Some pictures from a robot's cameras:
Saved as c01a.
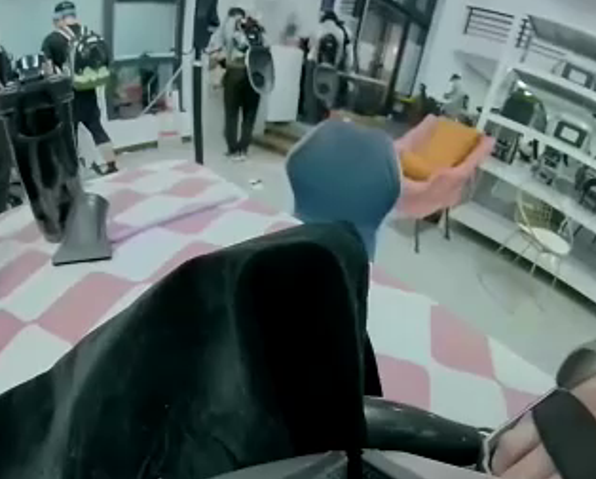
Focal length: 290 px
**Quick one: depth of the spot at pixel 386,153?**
3.4 ft

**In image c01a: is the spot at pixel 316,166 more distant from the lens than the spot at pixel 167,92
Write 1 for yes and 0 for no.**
0

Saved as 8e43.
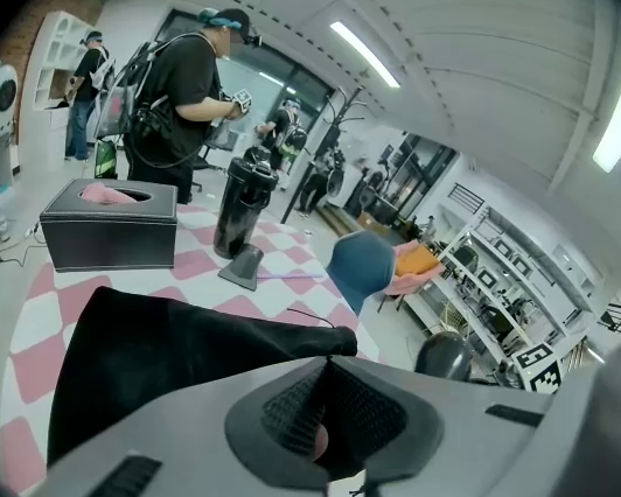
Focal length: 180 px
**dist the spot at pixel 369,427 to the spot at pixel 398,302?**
8.1 ft

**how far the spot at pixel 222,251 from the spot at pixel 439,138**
13.3 ft

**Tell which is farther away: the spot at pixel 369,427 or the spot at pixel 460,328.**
The spot at pixel 460,328

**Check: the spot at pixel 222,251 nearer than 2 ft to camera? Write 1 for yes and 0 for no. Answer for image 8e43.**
1

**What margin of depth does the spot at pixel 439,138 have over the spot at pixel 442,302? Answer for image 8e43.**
1.9 ft

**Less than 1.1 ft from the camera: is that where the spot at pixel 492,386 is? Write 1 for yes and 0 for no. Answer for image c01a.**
1

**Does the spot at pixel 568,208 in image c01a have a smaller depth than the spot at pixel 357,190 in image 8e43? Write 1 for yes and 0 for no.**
1

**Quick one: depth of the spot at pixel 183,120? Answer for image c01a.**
11.6 ft

